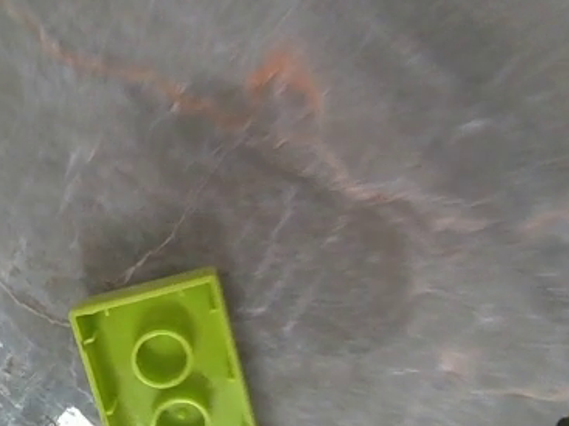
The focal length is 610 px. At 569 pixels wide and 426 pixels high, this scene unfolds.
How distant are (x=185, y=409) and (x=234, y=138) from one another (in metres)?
0.063

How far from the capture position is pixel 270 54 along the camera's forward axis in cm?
13.8

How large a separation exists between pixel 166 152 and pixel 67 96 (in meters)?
0.025

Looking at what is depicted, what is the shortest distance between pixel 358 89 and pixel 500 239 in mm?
51

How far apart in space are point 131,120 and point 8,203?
33 mm

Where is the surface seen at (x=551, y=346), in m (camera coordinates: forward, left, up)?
(0.156, -0.068, -0.034)

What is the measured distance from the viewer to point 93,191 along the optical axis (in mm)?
137

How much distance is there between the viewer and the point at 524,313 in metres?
0.154

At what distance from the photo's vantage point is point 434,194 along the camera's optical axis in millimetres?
147

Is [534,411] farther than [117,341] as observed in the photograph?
Yes

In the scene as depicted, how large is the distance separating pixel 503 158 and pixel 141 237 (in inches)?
3.45

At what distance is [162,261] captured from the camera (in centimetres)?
14.1

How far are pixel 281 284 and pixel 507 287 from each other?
57 mm

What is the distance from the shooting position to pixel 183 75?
5.35 inches

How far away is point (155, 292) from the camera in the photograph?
0.416 ft

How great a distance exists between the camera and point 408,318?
15.0cm

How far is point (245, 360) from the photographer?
0.146 metres

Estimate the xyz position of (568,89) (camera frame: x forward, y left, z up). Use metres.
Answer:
(0.148, -0.068, 0.030)

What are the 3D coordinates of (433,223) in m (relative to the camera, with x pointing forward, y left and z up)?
(0.148, -0.036, -0.003)
